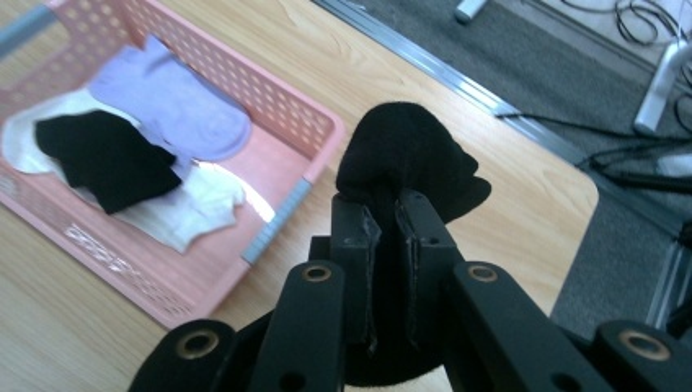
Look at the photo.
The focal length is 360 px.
**How far does pixel column 353, row 183 lie from the point of view of this shot (cm)?**
10.9

**How far does the black sock @ column 408, row 159 lie from the point of view of this shot (cm)?**
12.1

**How far does pixel column 364, row 182 lie from the point of view of this shot (cm)?**
10.9

**How far does pixel column 652, row 219 lie from the point of view of this shot (cm)?**
111.4

